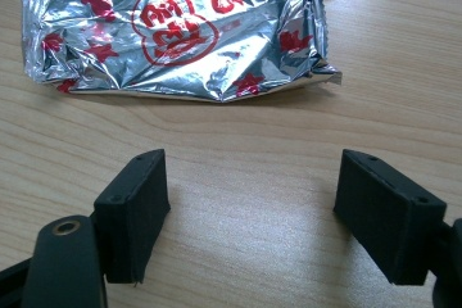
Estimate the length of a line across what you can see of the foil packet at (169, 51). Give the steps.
Actual span ≈ 14.5 cm
Opposite edges: (23, 51), (326, 51)
Span in pixels = 326 − 23 = 303 px
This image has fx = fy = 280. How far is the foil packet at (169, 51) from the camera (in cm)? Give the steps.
Distance = focal length × actual span / span in pixels = 280 × 14.5 / 303 = 13.4 cm
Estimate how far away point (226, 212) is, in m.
0.10
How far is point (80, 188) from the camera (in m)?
0.11
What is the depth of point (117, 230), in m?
0.06
